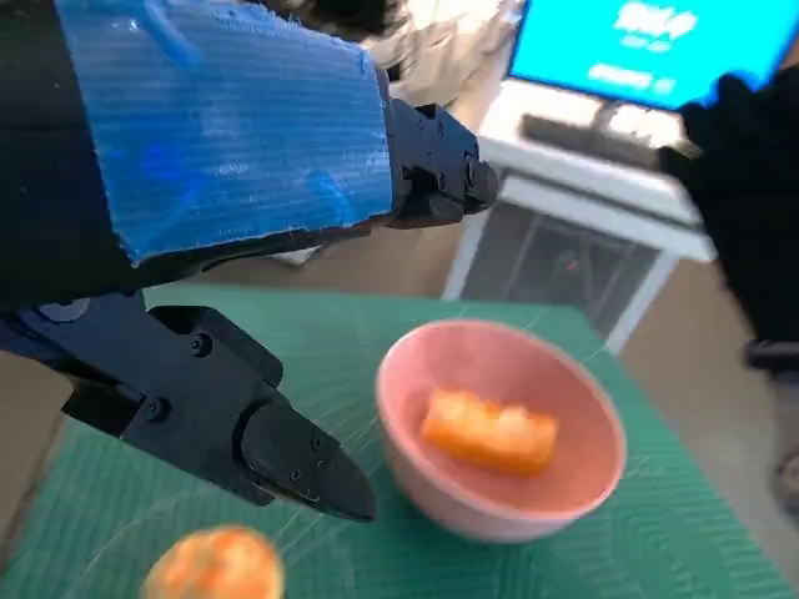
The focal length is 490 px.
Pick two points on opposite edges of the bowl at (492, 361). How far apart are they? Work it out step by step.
Real span ≈ 19.5 cm
Edge pixels: (440, 321), (552, 531)
Span in the image = √((552 - 440)² + (531 - 321)²) = 238 px
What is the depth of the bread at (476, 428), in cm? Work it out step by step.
Real span ≈ 10.8 cm
Edge pixels: (427, 413), (552, 452)
Span in the image = √((552 - 427)² + (452 - 413)²) = 131 px
Distance = focal length · real span / span in the image = 490 · 10.8 / 131 = 40.4 cm
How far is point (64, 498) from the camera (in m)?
0.339
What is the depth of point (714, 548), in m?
0.420
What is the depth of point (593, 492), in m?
0.342
